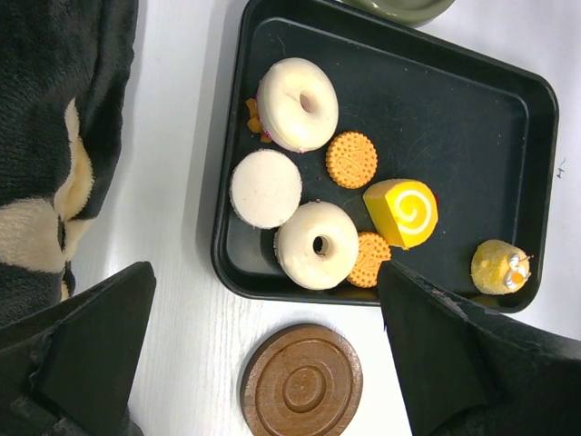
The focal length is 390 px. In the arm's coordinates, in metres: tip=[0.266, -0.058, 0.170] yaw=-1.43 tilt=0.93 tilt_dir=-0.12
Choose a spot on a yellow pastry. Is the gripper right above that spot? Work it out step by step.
Yellow pastry: pixel (398, 199)
Going straight down, the gripper lands at: (199, 244)
Gap right in the image ≈ 0.158 m
Gap up in the image ≈ 0.035 m
Image right, in the arm's axes = (cos(yaw), sin(yaw)) = (cos(-1.43), sin(-1.43)) = (0.140, -0.990)
Image up, in the arm's axes = (-sin(yaw), cos(yaw)) = (0.990, 0.140)
Move = gap right · image right + gap up · image up = 0.158 · (0.140, -0.990) + 0.035 · (0.990, 0.140) = (0.057, -0.152) m
Target = tip + move = (0.266, -0.058) + (0.057, -0.152) = (0.323, -0.210) m
Distance to move = √(0.057² + (-0.152)²) = 0.162 m
Lined up (within 0.02 m)? 0.162 ≥ 0.02, so no
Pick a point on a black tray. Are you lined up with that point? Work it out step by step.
Black tray: pixel (455, 113)
Going straight down, the gripper lands at: (199, 244)
Gap right in the image ≈ 0.252 m
Gap up in the image ≈ 0.123 m
Image right, in the arm's axes = (cos(yaw), sin(yaw)) = (cos(-1.43), sin(-1.43)) = (0.140, -0.990)
Image up, in the arm's axes = (-sin(yaw), cos(yaw)) = (0.990, 0.140)
Move = gap right · image right + gap up · image up = 0.252 · (0.140, -0.990) + 0.123 · (0.990, 0.140) = (0.157, -0.232) m
Target = tip + move = (0.266, -0.058) + (0.157, -0.232) = (0.423, -0.290) m
Distance to move = √(0.157² + (-0.232)²) = 0.280 m
Lined up (within 0.02 m)? 0.280 ≥ 0.02, so no
